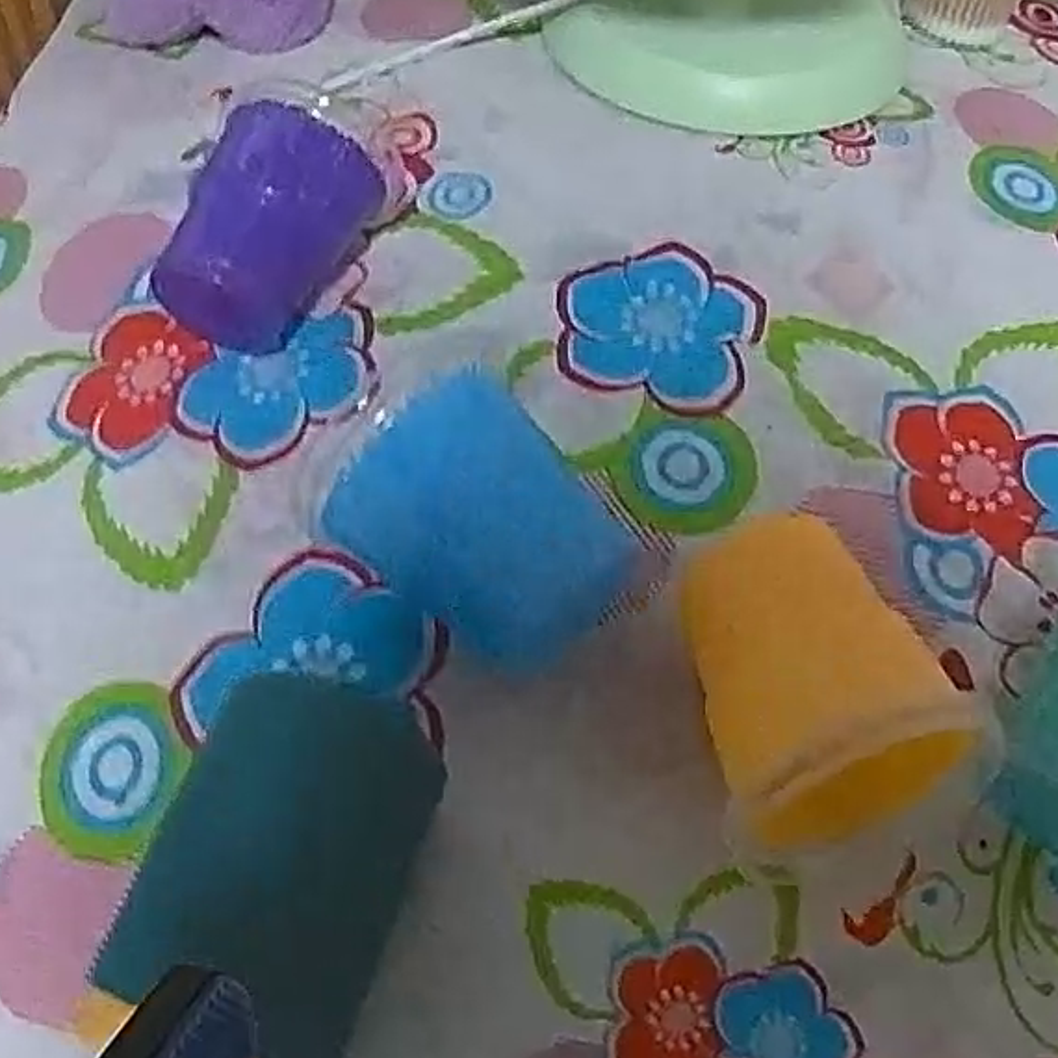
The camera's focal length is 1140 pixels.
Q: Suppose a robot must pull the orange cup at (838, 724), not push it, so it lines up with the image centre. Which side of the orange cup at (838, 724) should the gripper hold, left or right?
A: Left.
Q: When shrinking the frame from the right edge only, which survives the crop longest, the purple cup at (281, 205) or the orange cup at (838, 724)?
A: The purple cup.
